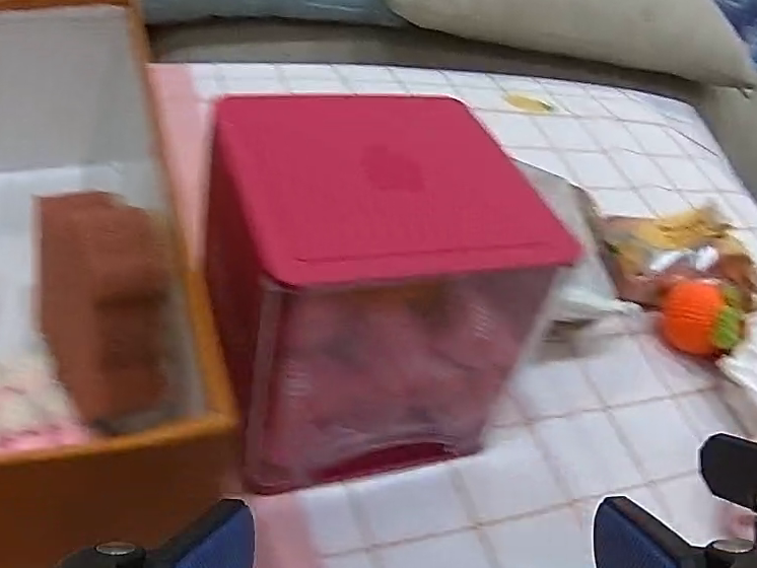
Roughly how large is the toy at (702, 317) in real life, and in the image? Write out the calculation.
Physical span ≈ 4.4 cm
Edge pixels: (702, 280), (702, 356)
Apparent span = 356 - 280 = 76 px
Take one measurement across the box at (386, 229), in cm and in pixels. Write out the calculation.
Physical span ≈ 15.9 cm
Edge pixels: (361, 96), (430, 460)
Apparent span = √((430 - 361)² + (460 - 96)²) = 370 px
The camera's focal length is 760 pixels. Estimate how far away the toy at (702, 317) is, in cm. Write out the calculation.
Depth = focal length · physical span / apparent span = 760 · 4.4 / 76 = 44.0 cm
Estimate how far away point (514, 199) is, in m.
0.286
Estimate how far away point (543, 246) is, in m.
0.269
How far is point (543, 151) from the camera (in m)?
0.566
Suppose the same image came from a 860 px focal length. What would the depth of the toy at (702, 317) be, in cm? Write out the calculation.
Depth = focal length · physical span / apparent span = 860 · 4.4 / 76 = 49.8 cm
